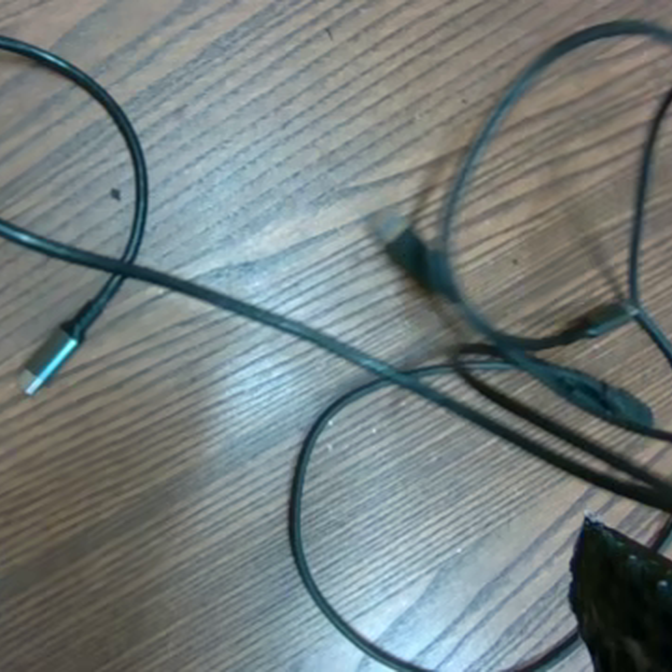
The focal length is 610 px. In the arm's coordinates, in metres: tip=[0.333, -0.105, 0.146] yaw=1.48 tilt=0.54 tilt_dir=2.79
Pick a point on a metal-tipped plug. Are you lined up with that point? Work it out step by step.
Metal-tipped plug: pixel (51, 355)
Where the gripper would land: (227, 442)
Offset right in the picture ≈ -0.069 m
Offset up in the picture ≈ 0.035 m
Picture right, in the arm's axes = (cos(yaw), sin(yaw)) = (cos(1.48), sin(1.48)) = (0.091, 0.996)
Picture up, in the arm's axes = (-sin(yaw), cos(yaw)) = (-0.996, 0.091)
Move = offset right · picture right + offset up · picture up = -0.069 · (0.091, 0.996) + 0.035 · (-0.996, 0.091) = (-0.041, -0.066) m
Target = tip + move = (0.333, -0.105) + (-0.041, -0.066) = (0.292, -0.171) m
Length of the move = √((-0.041)² + (-0.066)²) = 0.078 m
Lined up (within 0.02 m)? 0.078 ≥ 0.02, so no
